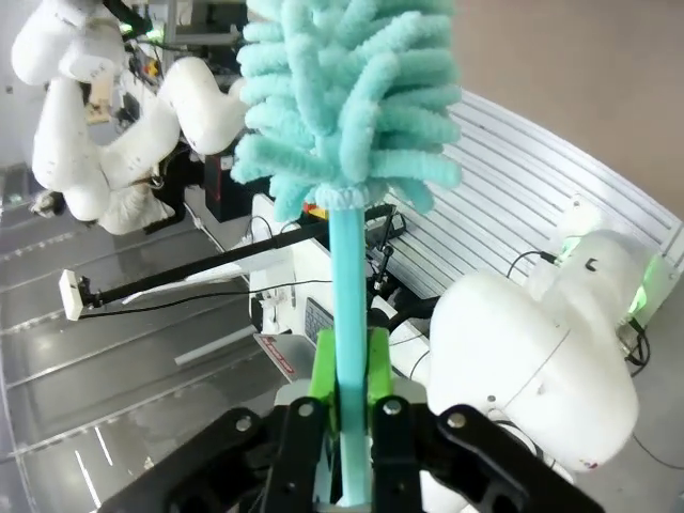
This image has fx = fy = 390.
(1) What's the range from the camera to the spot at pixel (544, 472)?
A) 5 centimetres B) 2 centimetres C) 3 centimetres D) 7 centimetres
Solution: D) 7 centimetres
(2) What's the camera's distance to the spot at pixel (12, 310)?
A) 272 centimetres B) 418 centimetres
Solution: A) 272 centimetres
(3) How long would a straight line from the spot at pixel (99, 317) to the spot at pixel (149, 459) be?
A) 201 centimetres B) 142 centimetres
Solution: B) 142 centimetres
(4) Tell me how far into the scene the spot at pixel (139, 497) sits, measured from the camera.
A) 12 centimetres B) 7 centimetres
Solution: B) 7 centimetres
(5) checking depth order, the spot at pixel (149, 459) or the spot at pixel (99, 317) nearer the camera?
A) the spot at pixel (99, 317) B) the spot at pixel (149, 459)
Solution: B) the spot at pixel (149, 459)
